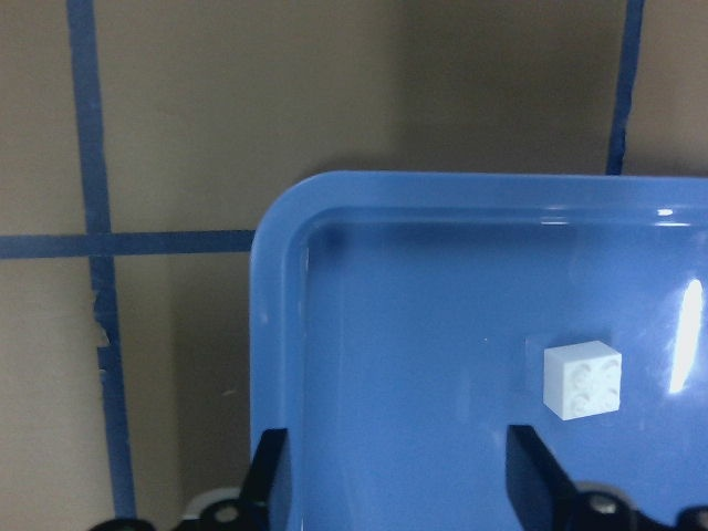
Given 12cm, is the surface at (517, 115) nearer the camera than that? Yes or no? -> no
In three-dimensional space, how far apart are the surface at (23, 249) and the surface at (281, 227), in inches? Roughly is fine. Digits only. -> 4
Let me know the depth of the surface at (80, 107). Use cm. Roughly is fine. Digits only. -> 21
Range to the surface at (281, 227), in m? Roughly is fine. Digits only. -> 0.20
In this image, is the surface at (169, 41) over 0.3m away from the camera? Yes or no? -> no
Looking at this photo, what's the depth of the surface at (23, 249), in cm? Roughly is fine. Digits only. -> 21
